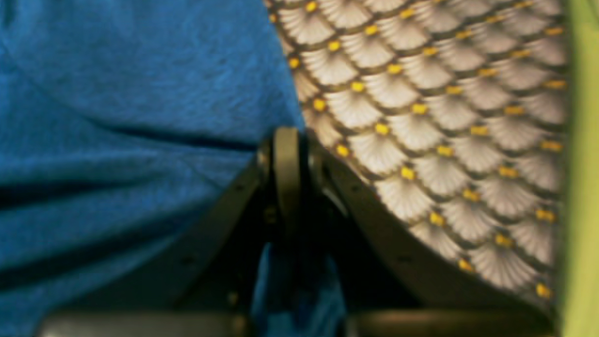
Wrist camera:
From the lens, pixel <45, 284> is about 11 cm away.
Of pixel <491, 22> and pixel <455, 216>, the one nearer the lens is pixel <455, 216>.
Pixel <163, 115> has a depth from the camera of 12 cm.
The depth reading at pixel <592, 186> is 16 cm.
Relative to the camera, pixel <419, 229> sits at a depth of 14 cm.
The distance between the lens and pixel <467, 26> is 17 cm.
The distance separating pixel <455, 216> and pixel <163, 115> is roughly 16 cm.
